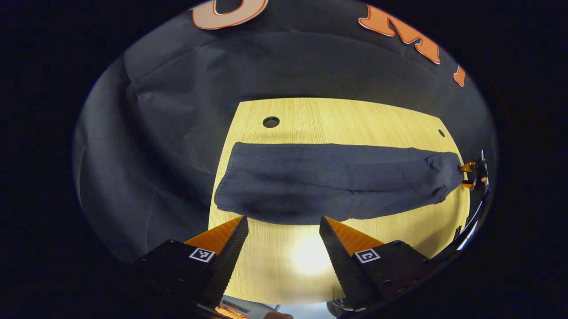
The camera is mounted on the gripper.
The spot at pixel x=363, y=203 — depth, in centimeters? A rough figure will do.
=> 27 cm
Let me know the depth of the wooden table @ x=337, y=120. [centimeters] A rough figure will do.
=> 42 cm
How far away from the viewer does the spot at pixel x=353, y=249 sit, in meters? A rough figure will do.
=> 0.07 m
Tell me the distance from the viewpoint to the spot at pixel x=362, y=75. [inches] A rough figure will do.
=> 13 in
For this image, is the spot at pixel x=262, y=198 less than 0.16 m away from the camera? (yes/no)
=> No
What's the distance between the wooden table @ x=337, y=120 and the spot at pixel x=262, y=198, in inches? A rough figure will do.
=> 14 in
